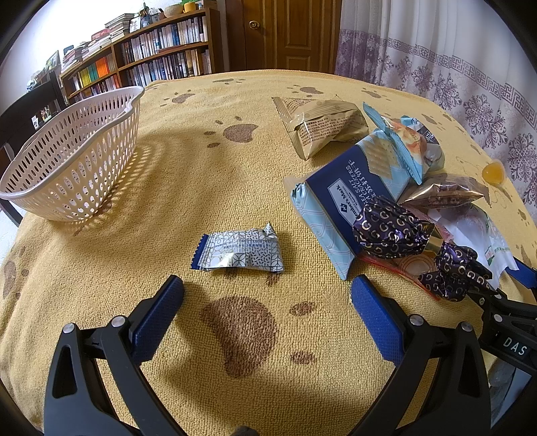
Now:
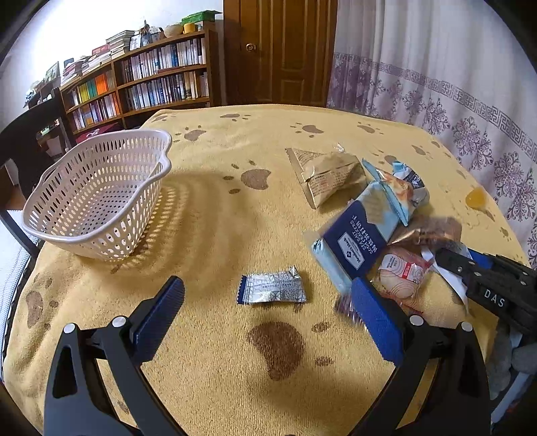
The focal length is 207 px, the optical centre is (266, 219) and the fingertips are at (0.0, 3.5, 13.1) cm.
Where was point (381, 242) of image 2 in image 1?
[388, 199]
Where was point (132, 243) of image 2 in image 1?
[91, 200]
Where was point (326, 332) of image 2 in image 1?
[310, 317]
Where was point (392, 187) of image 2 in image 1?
[401, 136]
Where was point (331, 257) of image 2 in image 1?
[318, 209]
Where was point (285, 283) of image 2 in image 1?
[253, 243]
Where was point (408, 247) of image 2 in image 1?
[423, 209]
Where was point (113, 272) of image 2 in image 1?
[75, 234]
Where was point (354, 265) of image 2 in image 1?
[351, 223]
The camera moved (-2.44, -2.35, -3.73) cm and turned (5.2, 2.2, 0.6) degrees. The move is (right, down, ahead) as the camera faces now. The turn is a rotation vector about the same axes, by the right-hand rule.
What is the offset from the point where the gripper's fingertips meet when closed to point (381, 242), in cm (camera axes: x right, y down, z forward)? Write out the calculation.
Match in image 1: (388, 199)
Lens distortion: too large to triangulate
Depth ≈ 16.7 cm
Right of the camera ≈ 10.5 cm
Down from the camera ≈ 2.1 cm
From the fingertips = (right, down, depth) − fingertips = (10.5, 2.1, 16.7) − (0.0, 3.5, 13.1) = (10.5, -1.4, 3.6) cm
Between the fingers? no
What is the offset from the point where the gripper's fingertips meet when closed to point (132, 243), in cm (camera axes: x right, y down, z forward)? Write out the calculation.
Match in image 1: (91, 200)
Lens distortion: too large to triangulate
Depth ≈ 15.4 cm
Right of the camera ≈ -11.8 cm
Down from the camera ≈ 2.1 cm
From the fingertips = (right, down, depth) − fingertips = (-11.8, 2.1, 15.4) − (0.0, 3.5, 13.1) = (-11.8, -1.4, 2.3) cm
Between the fingers? no
